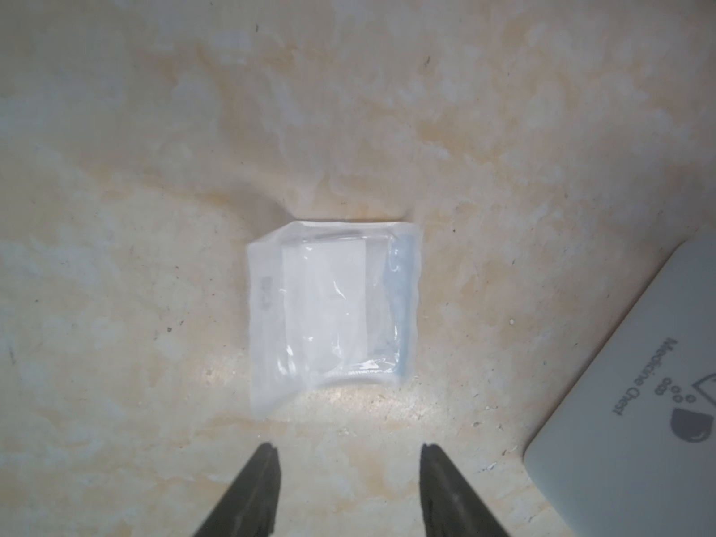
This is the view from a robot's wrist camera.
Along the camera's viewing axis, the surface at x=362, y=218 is seven inches out.
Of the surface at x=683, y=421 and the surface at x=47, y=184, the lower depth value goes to the surface at x=47, y=184.
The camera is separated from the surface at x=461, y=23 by six inches.
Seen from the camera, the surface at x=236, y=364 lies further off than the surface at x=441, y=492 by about four inches.
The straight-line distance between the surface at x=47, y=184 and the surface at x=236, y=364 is five inches.
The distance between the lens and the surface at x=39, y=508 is seven inches.
